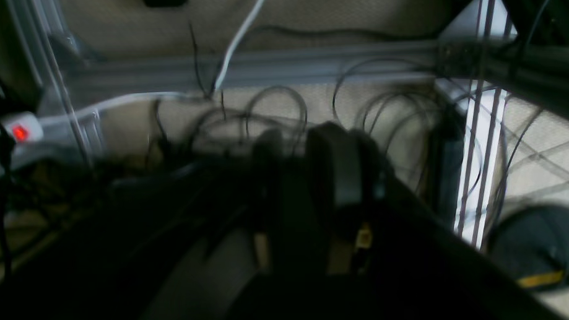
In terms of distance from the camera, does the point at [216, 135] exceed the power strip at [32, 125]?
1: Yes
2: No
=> 1
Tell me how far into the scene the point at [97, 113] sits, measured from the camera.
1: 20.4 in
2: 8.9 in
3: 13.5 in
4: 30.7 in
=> 4
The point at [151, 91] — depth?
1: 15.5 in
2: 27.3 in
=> 2
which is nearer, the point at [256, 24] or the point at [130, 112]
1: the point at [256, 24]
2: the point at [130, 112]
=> 1
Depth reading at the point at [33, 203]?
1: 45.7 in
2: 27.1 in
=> 2
